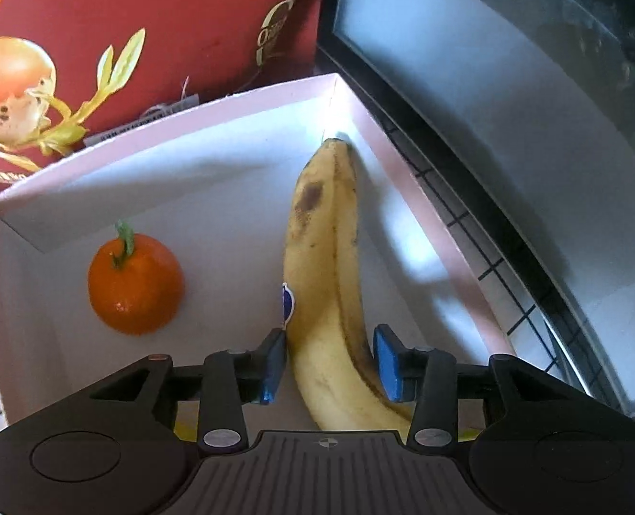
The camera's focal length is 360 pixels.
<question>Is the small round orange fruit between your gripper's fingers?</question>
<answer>No, it's off to the left, away from the fingers.</answer>
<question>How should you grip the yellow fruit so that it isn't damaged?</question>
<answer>Gently, without squeezing hard</answer>
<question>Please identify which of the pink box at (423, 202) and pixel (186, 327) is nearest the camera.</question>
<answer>pink box at (423, 202)</answer>
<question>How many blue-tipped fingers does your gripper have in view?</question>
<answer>Two fingers</answer>
